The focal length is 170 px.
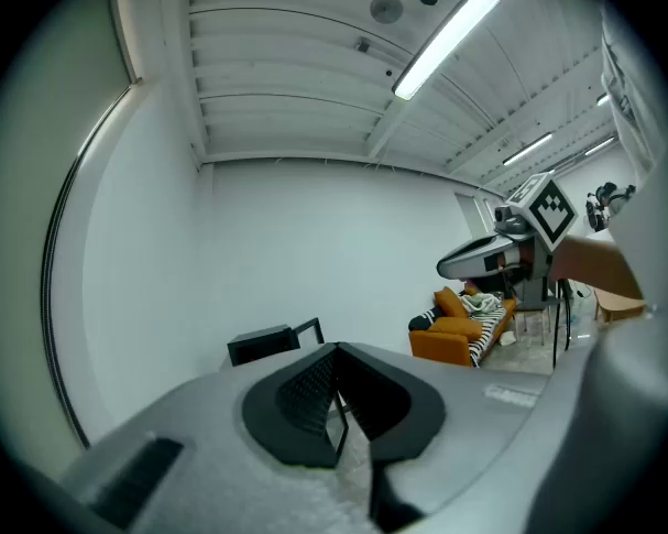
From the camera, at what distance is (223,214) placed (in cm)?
125.0

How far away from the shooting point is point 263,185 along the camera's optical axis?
1434 mm

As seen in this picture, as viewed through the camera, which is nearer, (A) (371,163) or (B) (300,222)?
(B) (300,222)

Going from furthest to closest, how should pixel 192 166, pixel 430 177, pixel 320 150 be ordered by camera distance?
pixel 430 177, pixel 320 150, pixel 192 166

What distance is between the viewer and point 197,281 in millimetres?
1029

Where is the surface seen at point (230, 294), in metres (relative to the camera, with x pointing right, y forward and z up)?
(-0.797, 1.148, -0.215)

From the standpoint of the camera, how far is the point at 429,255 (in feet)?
6.594

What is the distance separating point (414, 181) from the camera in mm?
2263

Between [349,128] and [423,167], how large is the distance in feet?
4.607

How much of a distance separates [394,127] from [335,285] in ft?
5.652

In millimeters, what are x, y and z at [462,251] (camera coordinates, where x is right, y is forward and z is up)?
(178, 197, 21)

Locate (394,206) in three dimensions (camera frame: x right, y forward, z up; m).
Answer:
(0.763, 1.958, 0.760)

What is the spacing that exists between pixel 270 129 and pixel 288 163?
404 mm

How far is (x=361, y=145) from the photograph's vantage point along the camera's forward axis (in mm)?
1763

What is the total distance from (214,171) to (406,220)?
2.245 meters

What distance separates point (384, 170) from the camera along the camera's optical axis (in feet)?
6.787

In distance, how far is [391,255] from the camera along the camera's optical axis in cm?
176.7

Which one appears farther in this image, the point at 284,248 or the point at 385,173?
the point at 385,173

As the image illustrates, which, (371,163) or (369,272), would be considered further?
(371,163)

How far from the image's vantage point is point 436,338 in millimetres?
1323

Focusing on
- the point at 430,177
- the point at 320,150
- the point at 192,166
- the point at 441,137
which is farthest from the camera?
the point at 430,177

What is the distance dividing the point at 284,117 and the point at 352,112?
26.52 inches

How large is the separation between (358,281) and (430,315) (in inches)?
40.06
